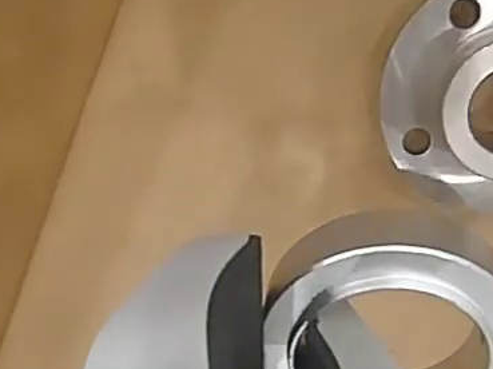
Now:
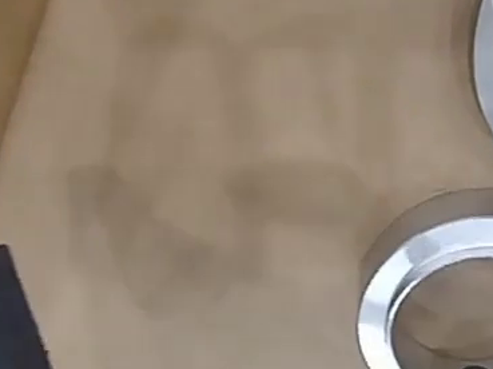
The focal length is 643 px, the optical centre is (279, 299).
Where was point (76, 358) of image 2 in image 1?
out of view
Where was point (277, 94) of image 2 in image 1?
[249, 156]
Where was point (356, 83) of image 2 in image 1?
[304, 145]
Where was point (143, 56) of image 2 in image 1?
[153, 135]
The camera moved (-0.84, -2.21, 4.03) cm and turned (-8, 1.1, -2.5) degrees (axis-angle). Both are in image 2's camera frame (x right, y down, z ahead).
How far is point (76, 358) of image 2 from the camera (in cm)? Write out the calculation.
Same point in image 1: out of view, so can't triangulate
Depth by eye ≈ 16.7 cm
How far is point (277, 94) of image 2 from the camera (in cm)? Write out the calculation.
Same point in image 1: (249, 156)
Lens distortion: small
With the camera's turn undone = (249, 156) rotated by (8, -1.1, 2.5) degrees = (244, 56)
Parallax in y = 56 - 94 = -38 px
Pixels from centre = 56 - 299 = -243 px
Depth = (focal length × move down - pixels from centre × move ahead) / parallax = (643 × (-2.21) - (-243) × 4.03) / (-38) = (-1421.03 - (-979.29)) / (-38) = -441.74 / (-38) = 11.6 cm
